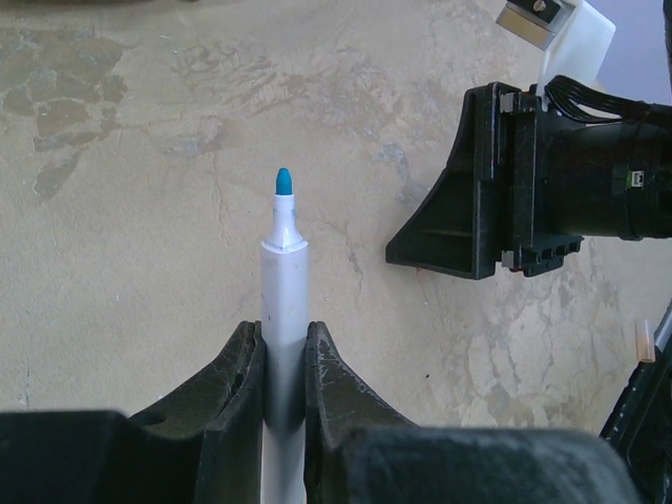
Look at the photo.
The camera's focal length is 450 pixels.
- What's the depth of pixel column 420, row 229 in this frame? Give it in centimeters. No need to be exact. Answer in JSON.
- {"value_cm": 29}
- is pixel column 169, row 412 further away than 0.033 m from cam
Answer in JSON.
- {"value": true}
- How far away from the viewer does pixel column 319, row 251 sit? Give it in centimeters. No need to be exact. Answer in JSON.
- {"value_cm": 30}
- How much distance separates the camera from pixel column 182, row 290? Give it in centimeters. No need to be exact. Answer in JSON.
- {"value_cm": 25}
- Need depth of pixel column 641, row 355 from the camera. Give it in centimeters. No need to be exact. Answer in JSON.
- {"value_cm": 42}
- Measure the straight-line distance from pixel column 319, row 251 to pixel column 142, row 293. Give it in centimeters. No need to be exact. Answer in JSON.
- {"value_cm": 12}
